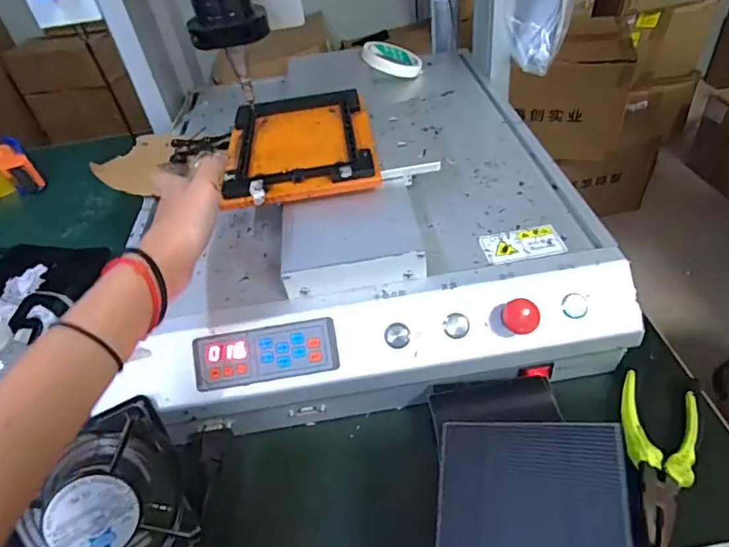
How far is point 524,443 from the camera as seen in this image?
0.289m

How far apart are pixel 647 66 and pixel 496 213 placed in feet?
5.978

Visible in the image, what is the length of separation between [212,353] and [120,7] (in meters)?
0.471

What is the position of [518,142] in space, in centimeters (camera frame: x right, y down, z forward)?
(18.0, -15.3, 57.4)

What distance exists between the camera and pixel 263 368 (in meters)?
0.414

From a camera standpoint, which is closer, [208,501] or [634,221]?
[208,501]

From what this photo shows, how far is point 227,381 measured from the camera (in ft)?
1.356

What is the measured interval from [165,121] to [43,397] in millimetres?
530

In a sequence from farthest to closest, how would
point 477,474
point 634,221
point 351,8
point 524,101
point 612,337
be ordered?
point 351,8 → point 634,221 → point 524,101 → point 612,337 → point 477,474

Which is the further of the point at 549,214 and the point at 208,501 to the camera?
the point at 549,214

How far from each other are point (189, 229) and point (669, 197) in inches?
69.50

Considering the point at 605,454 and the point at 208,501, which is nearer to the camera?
the point at 605,454

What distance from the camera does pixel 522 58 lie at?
649mm

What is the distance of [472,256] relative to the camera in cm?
44.1

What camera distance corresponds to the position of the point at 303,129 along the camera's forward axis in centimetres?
56.0

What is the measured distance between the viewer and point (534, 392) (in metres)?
0.439

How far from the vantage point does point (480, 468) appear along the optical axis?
0.972ft

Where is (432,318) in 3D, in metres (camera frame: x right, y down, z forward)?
(0.057, 0.037, 0.415)

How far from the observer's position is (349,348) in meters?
0.414

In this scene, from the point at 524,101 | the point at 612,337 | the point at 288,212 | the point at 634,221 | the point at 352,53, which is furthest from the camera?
the point at 634,221

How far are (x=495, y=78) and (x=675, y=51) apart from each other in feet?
5.061

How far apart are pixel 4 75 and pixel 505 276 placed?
226.2cm

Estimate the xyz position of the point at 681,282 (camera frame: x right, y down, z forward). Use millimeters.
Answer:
(1023, 28, 1589)
